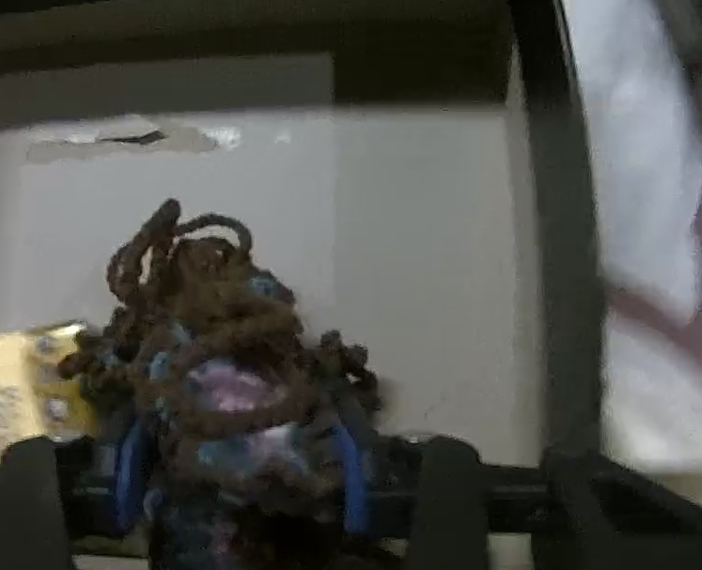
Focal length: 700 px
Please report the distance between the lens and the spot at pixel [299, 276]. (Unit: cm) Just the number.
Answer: 20.3
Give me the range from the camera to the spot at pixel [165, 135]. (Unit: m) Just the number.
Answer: 0.213
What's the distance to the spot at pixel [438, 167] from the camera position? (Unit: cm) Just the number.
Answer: 20.9
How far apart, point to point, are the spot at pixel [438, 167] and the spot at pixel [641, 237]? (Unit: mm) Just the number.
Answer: 69
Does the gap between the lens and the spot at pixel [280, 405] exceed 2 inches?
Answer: yes
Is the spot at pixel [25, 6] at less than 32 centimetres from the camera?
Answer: yes
